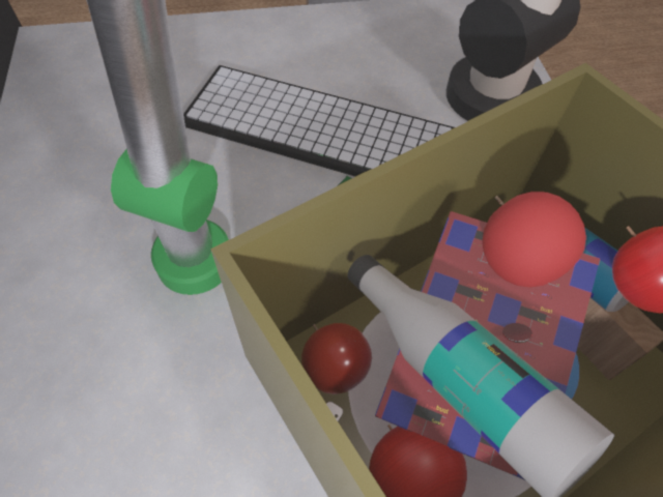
(1) So which is further, the bottle at pixel (488,383) or the coin at pixel (517,332)?
Solution: the coin
(2) Need depth of the spot at pixel (309,347) from the camera.
Solution: 490 millimetres
(3) When you look at this photo, can you tell me which of the two, the block at pixel (616,338) or the keyboard at pixel (305,122), is positioned farther away from the camera that took it?
Solution: the keyboard
